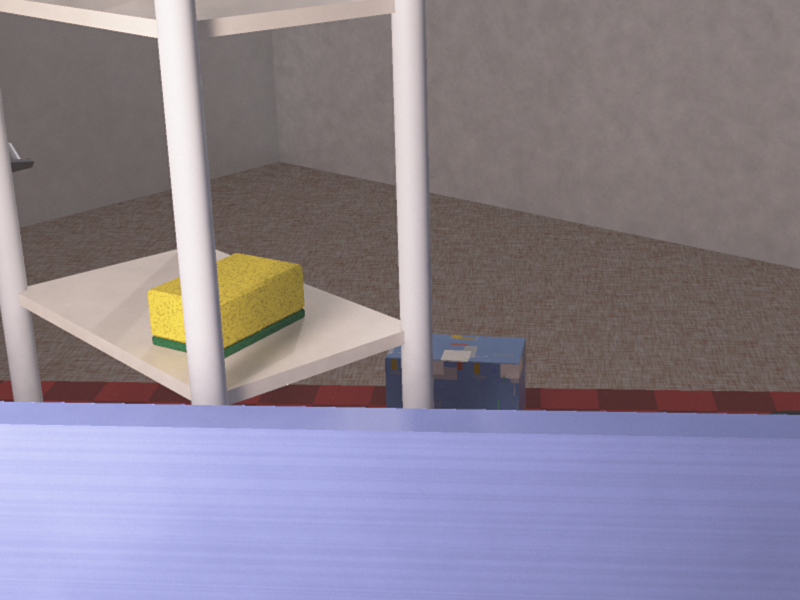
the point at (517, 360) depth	1.156 metres
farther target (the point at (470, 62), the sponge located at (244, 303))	the point at (470, 62)
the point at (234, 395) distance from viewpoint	0.745 metres
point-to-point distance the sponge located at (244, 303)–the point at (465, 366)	0.404 metres
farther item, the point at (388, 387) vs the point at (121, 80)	the point at (121, 80)
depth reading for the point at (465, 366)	1.160 metres
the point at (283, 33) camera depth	4.941 metres
